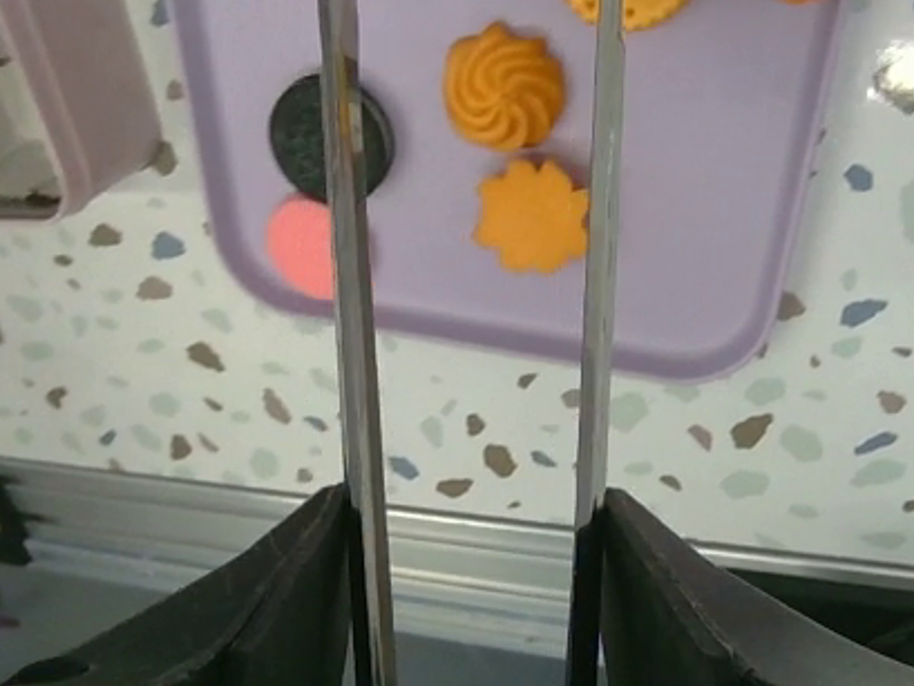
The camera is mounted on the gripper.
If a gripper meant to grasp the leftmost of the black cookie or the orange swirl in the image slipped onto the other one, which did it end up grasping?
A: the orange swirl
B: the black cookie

A

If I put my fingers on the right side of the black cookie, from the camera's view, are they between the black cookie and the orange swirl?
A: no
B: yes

B

